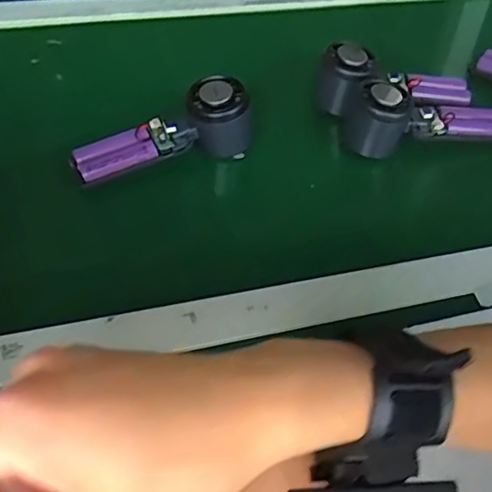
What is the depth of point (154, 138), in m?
0.481
